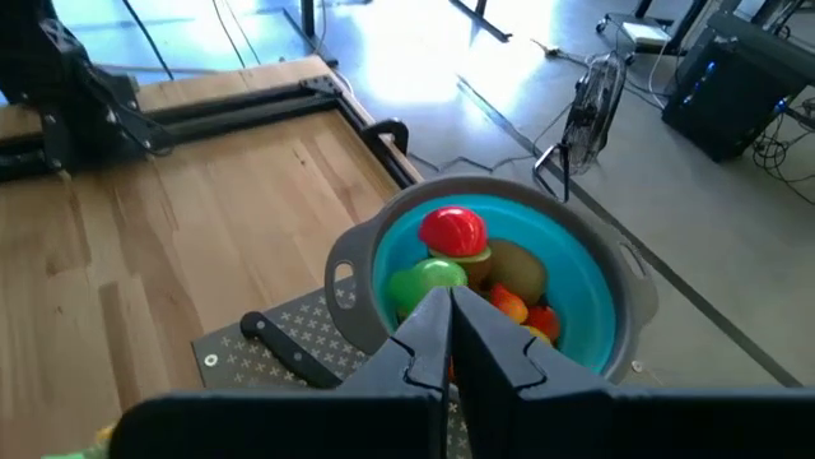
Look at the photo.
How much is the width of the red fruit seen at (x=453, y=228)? approximately 5.2 cm
